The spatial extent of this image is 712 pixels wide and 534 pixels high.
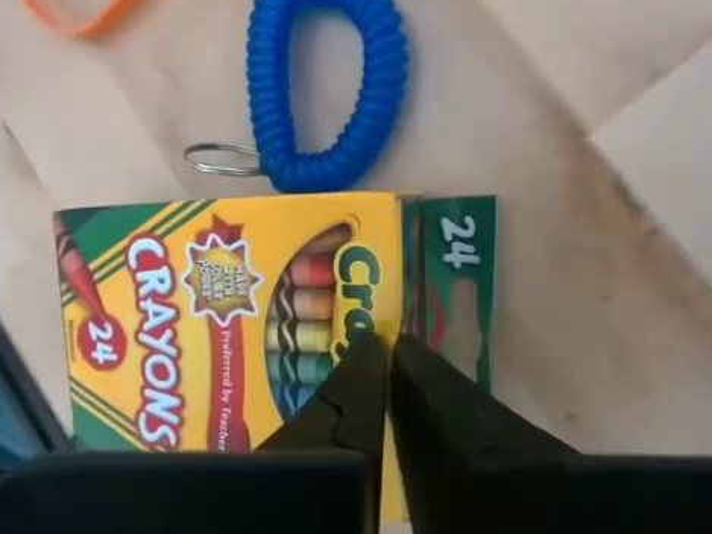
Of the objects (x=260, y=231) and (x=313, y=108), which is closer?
(x=260, y=231)

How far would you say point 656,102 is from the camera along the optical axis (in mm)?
103

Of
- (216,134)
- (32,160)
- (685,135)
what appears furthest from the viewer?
(32,160)

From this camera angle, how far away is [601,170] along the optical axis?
109 mm

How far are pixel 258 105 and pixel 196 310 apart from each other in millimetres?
54

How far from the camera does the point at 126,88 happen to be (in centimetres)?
15.3

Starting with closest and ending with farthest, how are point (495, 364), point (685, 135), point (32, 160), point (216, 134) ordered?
point (685, 135) → point (495, 364) → point (216, 134) → point (32, 160)

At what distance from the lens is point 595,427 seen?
4.56 inches

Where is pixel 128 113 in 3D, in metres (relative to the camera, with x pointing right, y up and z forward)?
(-0.072, 0.049, 0.154)

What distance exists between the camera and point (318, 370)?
10.8 cm

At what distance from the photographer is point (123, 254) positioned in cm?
11.9

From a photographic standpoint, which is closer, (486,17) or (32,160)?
(486,17)

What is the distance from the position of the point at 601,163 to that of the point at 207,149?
4.17 inches

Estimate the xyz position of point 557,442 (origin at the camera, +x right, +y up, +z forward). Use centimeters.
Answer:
(2.6, -2.3, 6.4)

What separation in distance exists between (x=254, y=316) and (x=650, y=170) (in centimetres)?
9.2

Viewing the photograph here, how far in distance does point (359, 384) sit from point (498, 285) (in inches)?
2.21

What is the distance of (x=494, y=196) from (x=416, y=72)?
3.6 centimetres

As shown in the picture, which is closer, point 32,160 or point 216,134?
point 216,134

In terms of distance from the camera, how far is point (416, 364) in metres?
0.09

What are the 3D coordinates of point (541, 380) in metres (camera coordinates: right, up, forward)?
(0.045, -0.027, 0.119)

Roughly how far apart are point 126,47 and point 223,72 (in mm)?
38

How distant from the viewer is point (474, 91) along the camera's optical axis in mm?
116

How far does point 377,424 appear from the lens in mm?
66
